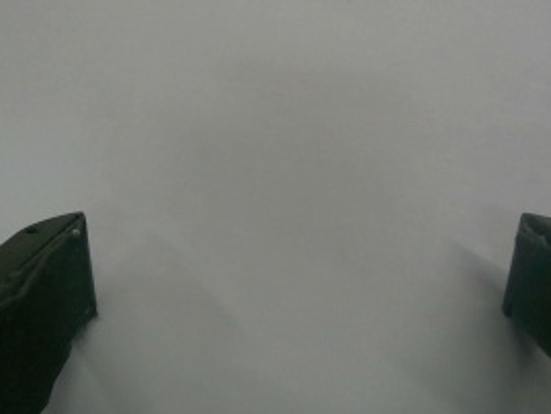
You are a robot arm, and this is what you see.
| nearer item, the surface at <54, 230> vs the surface at <541, 123> | the surface at <54, 230> |
| the surface at <54, 230> → the surface at <119, 70> length | 6.9 centimeters |
| the surface at <119, 70> observed depth | 12.9 centimeters |
| camera range gap the surface at <527, 25> over the surface at <130, 164> | 2.8 centimeters |
| the surface at <25, 154> range from camera | 11.6 centimeters |
| camera-to-surface at <242, 306> distance | 10.0 centimeters |
| the surface at <130, 164> to the surface at <527, 25> straight line | 13.0 centimeters |
